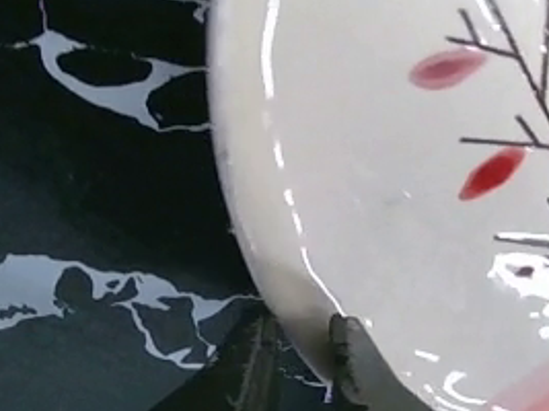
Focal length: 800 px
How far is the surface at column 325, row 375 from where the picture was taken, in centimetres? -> 15.6
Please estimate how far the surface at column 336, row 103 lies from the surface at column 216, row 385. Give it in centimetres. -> 5.1
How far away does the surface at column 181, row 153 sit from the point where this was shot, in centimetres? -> 14.2
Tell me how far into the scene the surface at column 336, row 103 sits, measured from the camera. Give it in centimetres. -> 13.1
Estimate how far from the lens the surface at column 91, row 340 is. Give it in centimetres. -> 15.7
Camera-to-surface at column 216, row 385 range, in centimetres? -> 10.5
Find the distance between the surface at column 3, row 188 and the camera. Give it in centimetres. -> 14.0
